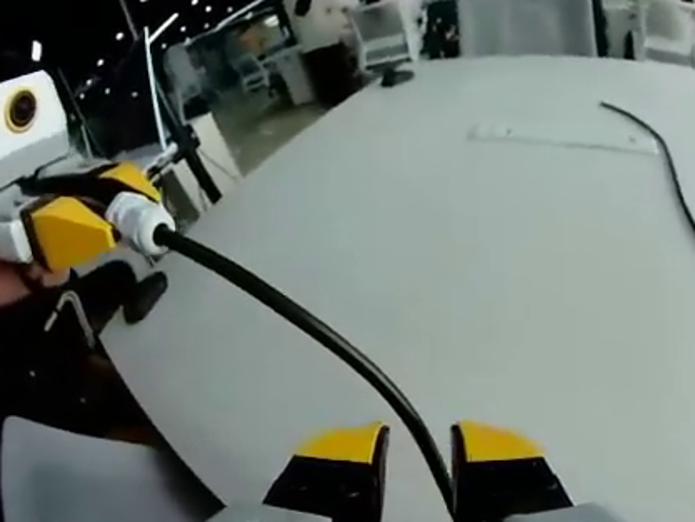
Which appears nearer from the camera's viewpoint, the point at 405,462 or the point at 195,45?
the point at 405,462

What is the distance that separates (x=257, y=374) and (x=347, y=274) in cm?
14.2

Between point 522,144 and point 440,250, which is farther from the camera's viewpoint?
point 522,144

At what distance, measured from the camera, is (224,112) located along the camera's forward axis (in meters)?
4.453

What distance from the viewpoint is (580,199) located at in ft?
1.081

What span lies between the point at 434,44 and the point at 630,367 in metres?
2.860

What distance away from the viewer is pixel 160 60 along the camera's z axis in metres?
3.822

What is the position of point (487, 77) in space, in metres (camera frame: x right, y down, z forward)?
(0.333, -0.460, 0.741)

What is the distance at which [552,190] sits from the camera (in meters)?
0.357

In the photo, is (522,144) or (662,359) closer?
(662,359)

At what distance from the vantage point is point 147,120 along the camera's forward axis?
0.569 meters

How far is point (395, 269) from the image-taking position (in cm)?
35.8

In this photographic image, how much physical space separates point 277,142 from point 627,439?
133.70 inches

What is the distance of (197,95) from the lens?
4.297 meters

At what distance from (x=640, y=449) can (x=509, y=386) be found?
0.365 ft

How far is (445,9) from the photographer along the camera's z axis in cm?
211.0

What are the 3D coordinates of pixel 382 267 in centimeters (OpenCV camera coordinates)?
(3.6, 0.7, 36.7)
